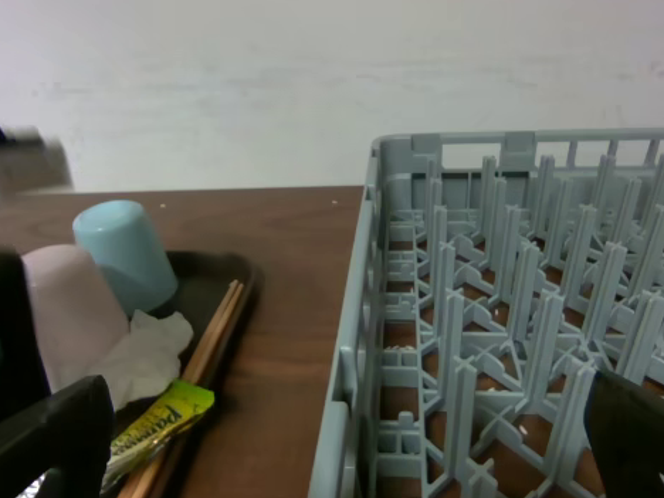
<question>From the wrist camera view, is the light-blue cup on the gripper's left side? (Y/N)</question>
<answer>Y</answer>
<question>tcp to the light-blue cup along the approach axis, how far
Use a full sentence.</question>
<answer>In the pointing direction, the distance still to close between the jaws and the light-blue cup is 263 millimetres.</answer>
